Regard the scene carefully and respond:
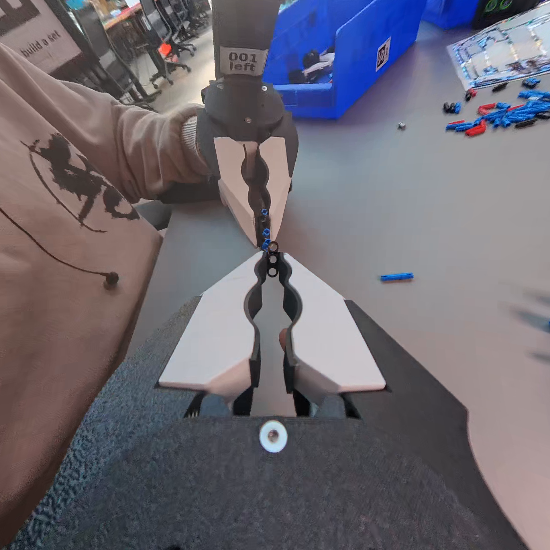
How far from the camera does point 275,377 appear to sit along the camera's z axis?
0.18m

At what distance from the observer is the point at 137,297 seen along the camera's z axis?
27.8cm

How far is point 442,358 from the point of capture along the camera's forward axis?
0.16m

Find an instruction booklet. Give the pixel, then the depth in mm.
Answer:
[500, 56], 318 mm

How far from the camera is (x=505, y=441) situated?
12.8 cm

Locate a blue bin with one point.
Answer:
(327, 80)

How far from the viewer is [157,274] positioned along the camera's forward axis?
11.53 inches

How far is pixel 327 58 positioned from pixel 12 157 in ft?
1.77

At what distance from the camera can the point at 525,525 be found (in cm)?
11.2

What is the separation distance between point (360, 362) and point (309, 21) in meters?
0.66

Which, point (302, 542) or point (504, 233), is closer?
point (302, 542)

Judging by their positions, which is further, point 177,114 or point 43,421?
point 177,114

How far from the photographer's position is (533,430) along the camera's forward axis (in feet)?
0.42

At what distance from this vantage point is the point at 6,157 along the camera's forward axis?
20.8cm

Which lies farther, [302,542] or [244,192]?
[244,192]

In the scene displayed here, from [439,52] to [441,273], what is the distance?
43.3cm

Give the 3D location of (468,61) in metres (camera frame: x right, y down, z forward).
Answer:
(0.283, -0.312, 0.337)

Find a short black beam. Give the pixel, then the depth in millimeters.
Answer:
[272,263], 142 millimeters

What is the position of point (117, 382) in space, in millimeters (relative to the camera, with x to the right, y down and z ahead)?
(-43, 30, 64)

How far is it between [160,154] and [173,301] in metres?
0.21
